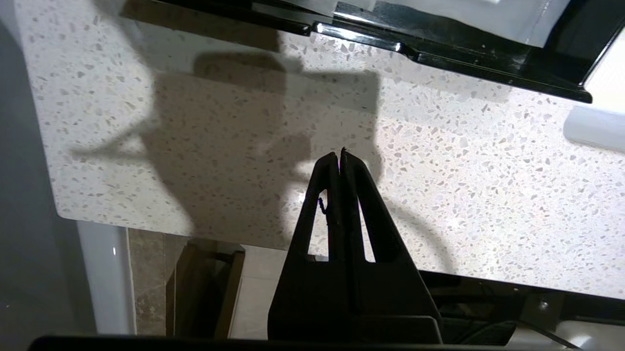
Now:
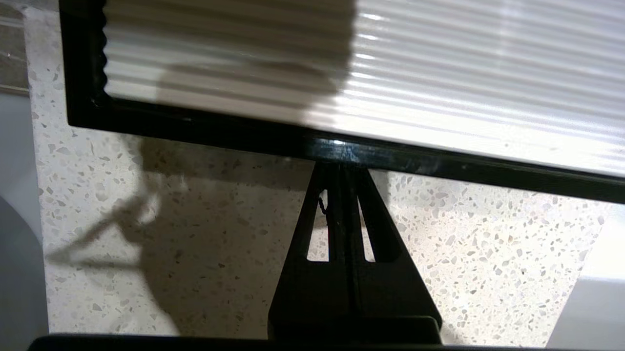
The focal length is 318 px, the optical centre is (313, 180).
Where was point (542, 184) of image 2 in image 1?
moved
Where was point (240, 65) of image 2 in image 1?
out of view
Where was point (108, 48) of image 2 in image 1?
out of view
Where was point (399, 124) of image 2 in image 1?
out of view
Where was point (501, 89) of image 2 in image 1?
out of view
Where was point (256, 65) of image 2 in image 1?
out of view
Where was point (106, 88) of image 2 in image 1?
out of view
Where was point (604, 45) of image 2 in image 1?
out of view
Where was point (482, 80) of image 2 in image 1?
out of view
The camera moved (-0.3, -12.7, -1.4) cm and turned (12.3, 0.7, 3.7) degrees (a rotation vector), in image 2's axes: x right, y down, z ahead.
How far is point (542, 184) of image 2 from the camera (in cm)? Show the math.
Same point in image 1: it moved, so can't triangulate
Depth ≈ 10.2 cm
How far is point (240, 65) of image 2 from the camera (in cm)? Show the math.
Same point in image 1: out of view, so can't triangulate
Depth ≈ 8.6 cm
